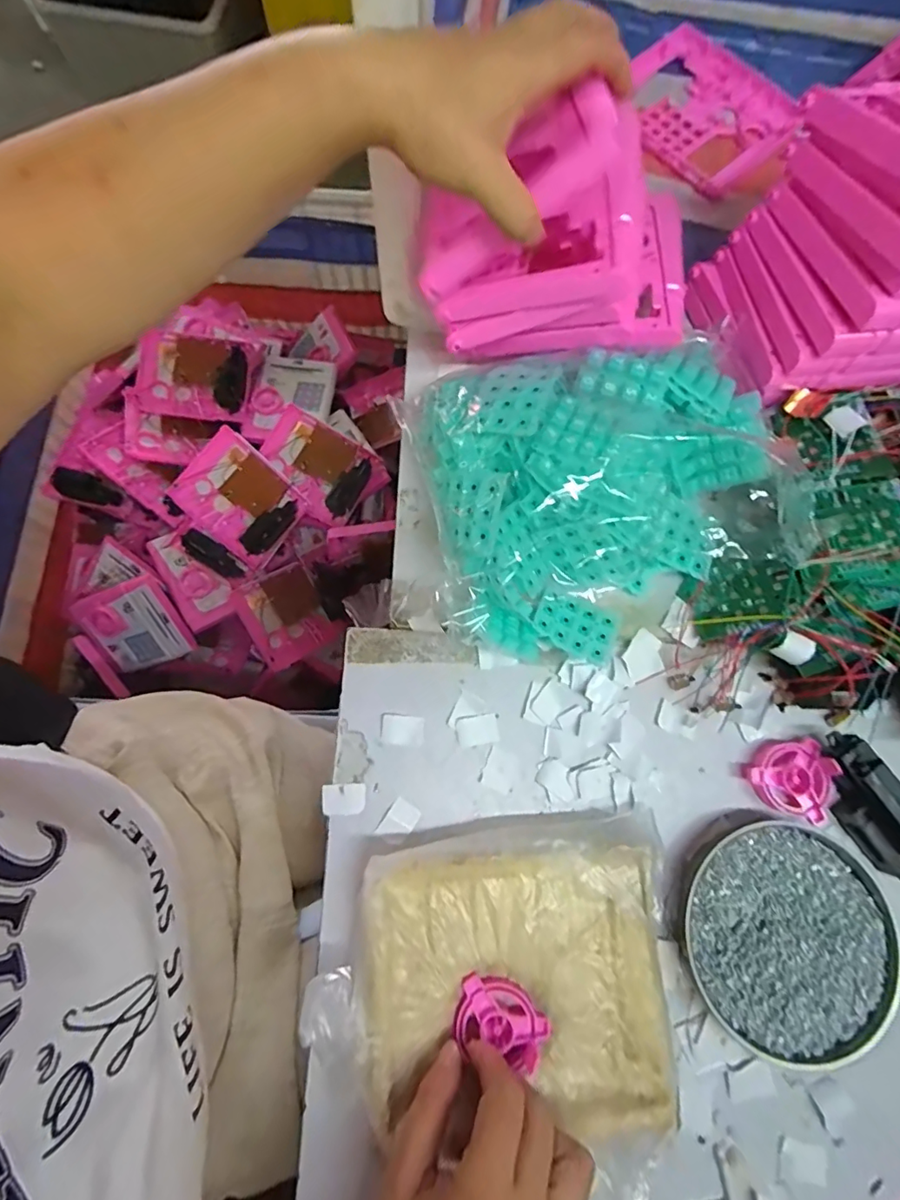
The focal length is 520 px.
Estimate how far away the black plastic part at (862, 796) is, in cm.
35.7
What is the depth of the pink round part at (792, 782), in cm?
36.8
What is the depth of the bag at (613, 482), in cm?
37.7
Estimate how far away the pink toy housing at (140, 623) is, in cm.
78.6
